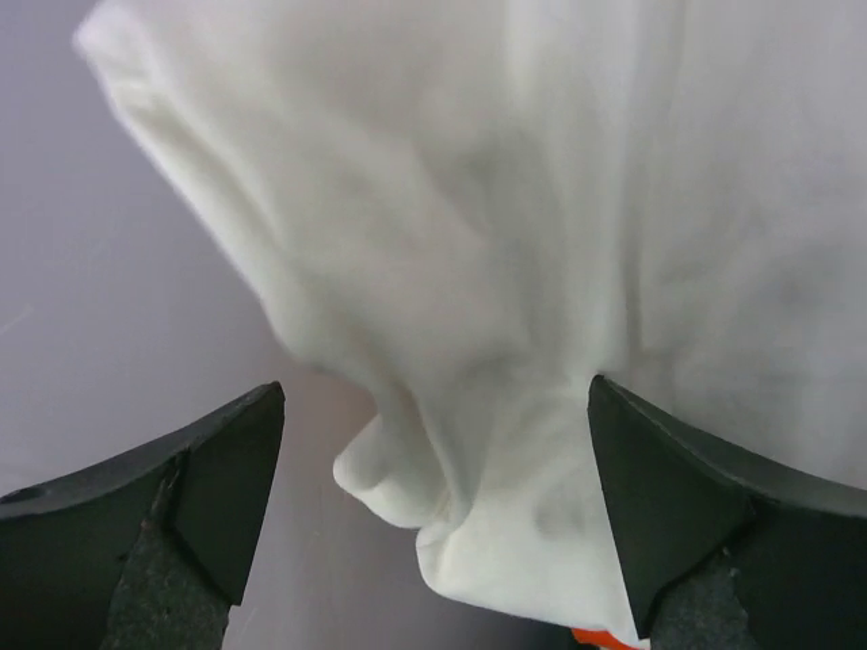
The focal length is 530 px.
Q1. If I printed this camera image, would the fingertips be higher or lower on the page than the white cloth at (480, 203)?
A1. lower

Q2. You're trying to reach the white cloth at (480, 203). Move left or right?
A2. right

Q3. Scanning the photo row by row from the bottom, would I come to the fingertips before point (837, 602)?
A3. no

